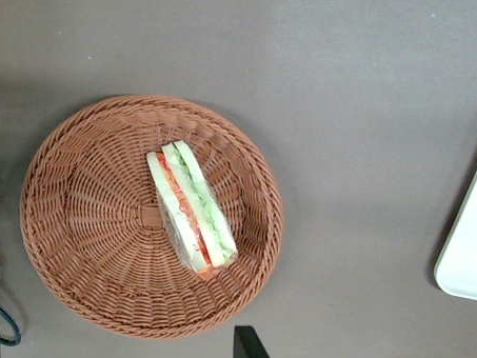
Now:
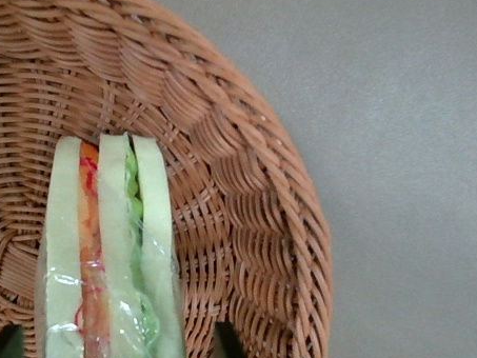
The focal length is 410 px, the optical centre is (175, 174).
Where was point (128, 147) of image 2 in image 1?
[174, 147]
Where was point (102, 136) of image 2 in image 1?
[162, 147]
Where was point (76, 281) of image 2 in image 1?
[175, 198]
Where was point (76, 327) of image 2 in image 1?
[181, 210]
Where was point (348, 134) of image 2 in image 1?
[262, 105]
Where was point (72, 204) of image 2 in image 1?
[163, 175]
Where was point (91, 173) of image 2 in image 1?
[164, 162]
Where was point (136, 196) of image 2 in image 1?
[184, 164]
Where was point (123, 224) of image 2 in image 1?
[183, 174]
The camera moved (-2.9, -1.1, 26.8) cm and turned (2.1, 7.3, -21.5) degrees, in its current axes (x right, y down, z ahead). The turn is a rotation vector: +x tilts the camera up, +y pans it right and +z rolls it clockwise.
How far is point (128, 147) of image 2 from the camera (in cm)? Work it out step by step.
In image 1: (174, 147)
Lens distortion: small
With the camera's turn undone = (174, 147) rotated by (-2.1, -7.3, 21.5) degrees = (130, 153)
Shift in y = 153 − 147 = 6 px, too small to triangulate
Depth by eye ≈ 18.1 cm
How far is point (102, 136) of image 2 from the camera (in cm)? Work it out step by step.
In image 1: (162, 147)
Lens distortion: small
With the camera's turn undone = (162, 147) rotated by (-2.1, -7.3, 21.5) degrees = (119, 149)
Shift in x = 119 − 102 = 17 px
Pixels from centre = 119 − 175 = -56 px
Depth = (focal length × move right − pixels from centre × move ahead) ÷ shift = (410 × (-2.9) − (-56) × 26.8) ÷ 17 = (-1189 − (-1500.8)) ÷ 17 = 311.8 ÷ 17 = 18.3 cm
